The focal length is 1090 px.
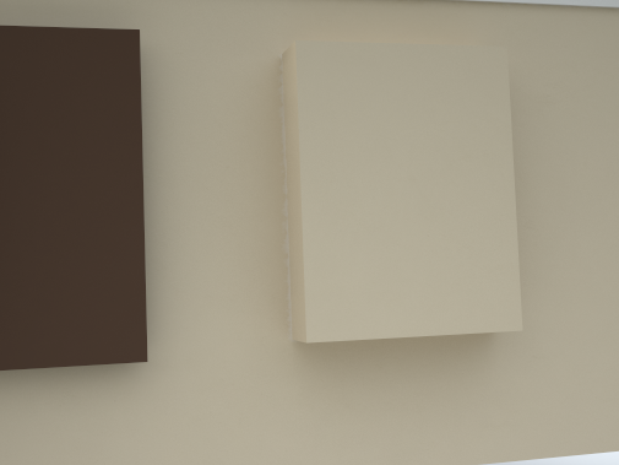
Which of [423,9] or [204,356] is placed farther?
[423,9]

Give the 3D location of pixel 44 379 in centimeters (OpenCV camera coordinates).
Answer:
(-115, 64, 479)

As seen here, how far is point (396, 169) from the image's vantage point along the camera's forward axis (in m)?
4.98

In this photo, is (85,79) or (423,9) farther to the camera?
(423,9)

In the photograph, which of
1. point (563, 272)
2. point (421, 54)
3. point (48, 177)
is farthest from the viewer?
point (563, 272)

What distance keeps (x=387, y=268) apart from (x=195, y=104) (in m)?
1.17

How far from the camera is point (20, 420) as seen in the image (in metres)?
4.75

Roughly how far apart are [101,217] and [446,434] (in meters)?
1.95

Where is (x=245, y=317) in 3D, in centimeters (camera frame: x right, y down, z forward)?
(-29, 39, 504)

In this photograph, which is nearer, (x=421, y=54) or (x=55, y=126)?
(x=55, y=126)

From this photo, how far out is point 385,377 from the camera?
520cm

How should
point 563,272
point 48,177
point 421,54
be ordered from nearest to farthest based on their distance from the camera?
point 48,177
point 421,54
point 563,272

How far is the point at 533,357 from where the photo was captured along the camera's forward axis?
5.41m

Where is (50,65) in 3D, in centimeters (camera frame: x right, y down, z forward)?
(-113, -73, 474)

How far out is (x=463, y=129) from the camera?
5077 mm

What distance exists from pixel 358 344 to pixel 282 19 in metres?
1.59

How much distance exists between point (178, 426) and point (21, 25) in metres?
1.92

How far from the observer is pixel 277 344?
16.6ft

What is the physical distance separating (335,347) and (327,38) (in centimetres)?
148

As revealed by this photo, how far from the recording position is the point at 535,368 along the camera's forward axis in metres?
5.41

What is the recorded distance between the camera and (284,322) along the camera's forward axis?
509cm

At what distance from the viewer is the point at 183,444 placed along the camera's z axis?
4929 millimetres

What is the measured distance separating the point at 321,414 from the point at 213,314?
0.69 metres
